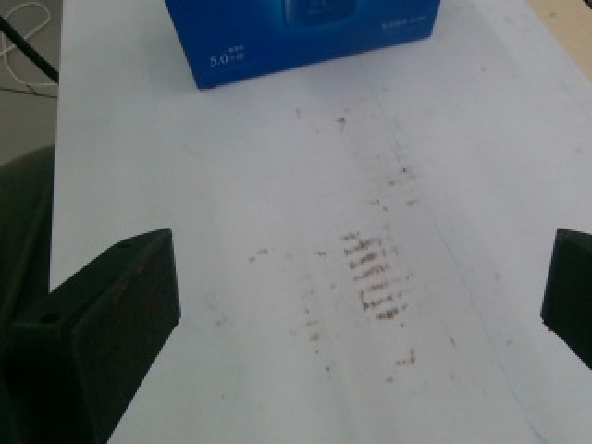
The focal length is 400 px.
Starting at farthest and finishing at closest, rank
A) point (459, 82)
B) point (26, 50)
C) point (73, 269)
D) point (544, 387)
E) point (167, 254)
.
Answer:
point (26, 50), point (459, 82), point (73, 269), point (544, 387), point (167, 254)

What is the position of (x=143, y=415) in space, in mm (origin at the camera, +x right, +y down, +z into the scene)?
(-100, 128, 271)

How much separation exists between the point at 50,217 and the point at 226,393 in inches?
11.62

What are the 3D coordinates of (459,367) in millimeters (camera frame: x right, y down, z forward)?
(111, 99, 266)

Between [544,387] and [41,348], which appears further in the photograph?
[544,387]

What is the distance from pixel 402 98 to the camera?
0.377 m

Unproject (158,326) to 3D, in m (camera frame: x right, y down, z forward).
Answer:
(-0.028, 0.022, 0.085)

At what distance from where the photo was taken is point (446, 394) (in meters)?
0.259

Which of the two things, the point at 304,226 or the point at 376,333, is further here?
the point at 304,226

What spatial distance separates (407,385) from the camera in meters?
0.264

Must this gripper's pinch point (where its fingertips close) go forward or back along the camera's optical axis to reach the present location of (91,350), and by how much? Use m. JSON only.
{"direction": "back", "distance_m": 0.049}

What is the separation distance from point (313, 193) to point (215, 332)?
133 mm

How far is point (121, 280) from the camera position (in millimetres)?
72

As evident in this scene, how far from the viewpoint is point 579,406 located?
24.9 centimetres

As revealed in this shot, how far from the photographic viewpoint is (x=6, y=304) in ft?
1.431

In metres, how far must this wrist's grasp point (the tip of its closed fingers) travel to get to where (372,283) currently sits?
0.194

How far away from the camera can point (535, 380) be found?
0.258 meters

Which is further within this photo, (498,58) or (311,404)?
(498,58)

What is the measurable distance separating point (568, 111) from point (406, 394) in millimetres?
299

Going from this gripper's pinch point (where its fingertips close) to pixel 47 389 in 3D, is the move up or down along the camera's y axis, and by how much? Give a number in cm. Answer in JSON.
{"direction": "down", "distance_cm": 1.8}

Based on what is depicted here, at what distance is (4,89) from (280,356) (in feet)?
5.019

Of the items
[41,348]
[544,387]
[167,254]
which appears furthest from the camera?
[544,387]

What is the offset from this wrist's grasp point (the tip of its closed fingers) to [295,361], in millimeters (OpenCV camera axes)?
(-16, 90, 166)

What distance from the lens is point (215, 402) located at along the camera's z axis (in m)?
0.270

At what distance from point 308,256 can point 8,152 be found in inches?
51.04

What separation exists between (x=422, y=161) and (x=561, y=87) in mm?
168

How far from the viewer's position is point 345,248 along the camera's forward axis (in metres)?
0.312
